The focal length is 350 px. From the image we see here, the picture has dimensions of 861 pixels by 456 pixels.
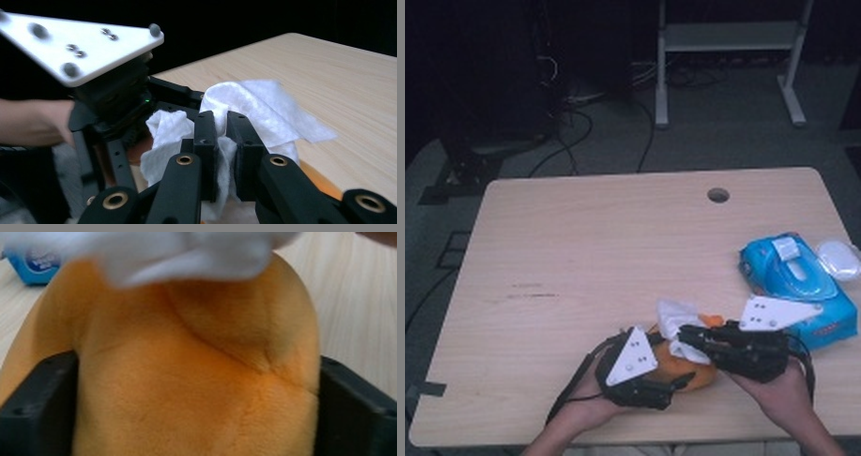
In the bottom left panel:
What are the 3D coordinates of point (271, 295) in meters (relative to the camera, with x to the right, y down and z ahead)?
(0.016, -0.011, 0.081)

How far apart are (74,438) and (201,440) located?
31 millimetres

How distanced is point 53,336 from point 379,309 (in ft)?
0.811

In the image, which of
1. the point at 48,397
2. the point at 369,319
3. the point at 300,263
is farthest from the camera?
the point at 300,263

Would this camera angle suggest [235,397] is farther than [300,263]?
No

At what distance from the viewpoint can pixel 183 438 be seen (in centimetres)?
7.4

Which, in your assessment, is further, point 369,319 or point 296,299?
point 369,319

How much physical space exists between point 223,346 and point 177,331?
0.011 m

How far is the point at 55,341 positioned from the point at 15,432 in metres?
0.037

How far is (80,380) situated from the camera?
3.27 inches

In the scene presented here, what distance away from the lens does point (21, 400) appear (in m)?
0.066

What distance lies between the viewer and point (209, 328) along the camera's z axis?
0.260 feet

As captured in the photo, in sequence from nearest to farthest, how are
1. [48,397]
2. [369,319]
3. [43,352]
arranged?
[48,397]
[43,352]
[369,319]

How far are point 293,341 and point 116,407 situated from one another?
0.140ft

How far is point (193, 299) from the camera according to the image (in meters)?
0.080

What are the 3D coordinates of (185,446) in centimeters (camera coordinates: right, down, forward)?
(-0.3, 2.2, 7.3)

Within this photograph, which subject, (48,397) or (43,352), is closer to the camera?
(48,397)

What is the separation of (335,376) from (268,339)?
19 mm

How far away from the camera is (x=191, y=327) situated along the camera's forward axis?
8.0 centimetres

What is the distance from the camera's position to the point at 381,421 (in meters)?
0.071

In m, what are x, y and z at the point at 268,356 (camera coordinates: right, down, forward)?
(0.015, 0.003, 0.080)

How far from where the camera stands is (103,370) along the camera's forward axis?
0.079 metres

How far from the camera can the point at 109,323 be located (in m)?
0.083
